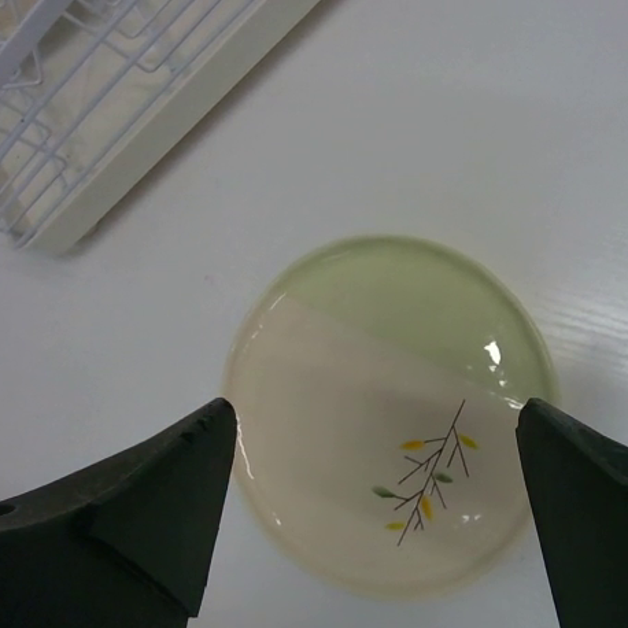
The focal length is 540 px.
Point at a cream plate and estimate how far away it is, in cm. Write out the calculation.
Pixel: (385, 366)
Edge pixels: (349, 587), (420, 242)
Size in the image = √((420 - 349)² + (587 - 242)²) = 352 px
Real size ≈ 21.1 cm
Depth = focal length · real size / size in the image = 540 · 21.1 / 352 = 32.4 cm
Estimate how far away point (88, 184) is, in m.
0.35
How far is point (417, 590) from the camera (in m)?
0.31
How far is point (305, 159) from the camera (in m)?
0.35
